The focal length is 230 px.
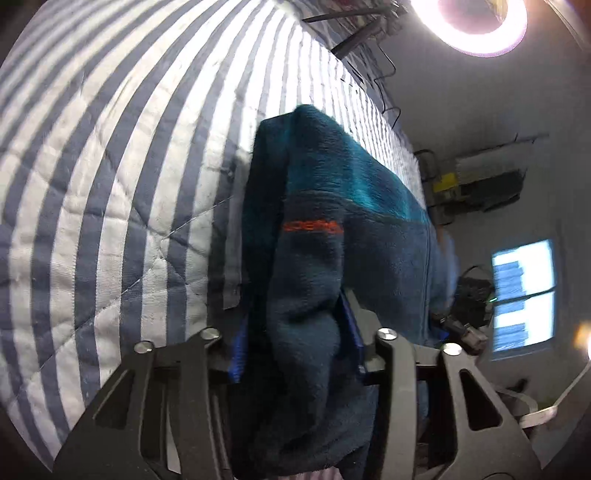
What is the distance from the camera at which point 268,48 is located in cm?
18.3

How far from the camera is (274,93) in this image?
0.585 feet

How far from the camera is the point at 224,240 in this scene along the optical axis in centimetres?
12.3

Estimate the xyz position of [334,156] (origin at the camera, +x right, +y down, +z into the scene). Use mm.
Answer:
(19, -38, 104)

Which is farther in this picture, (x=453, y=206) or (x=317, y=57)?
(x=453, y=206)

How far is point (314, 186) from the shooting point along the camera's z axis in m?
0.098

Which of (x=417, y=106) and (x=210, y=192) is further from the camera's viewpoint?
(x=417, y=106)

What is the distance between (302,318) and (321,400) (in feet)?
0.132

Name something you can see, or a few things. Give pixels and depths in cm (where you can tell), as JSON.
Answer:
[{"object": "window", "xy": [524, 295]}, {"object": "folded navy fleece jacket", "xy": [325, 266], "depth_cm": 9.6}, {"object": "ring light", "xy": [472, 26]}]

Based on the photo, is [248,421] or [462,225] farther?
[462,225]

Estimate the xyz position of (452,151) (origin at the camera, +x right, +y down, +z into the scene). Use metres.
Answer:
(1.532, -0.806, 1.699)

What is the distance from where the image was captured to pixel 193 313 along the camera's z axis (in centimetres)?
10.1

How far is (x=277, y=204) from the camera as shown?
0.388 feet

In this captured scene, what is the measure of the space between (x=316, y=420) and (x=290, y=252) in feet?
0.266

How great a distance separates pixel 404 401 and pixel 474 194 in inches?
105.34

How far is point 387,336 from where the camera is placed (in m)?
0.073

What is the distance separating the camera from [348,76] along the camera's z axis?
364mm

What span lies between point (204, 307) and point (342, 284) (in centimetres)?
7.3
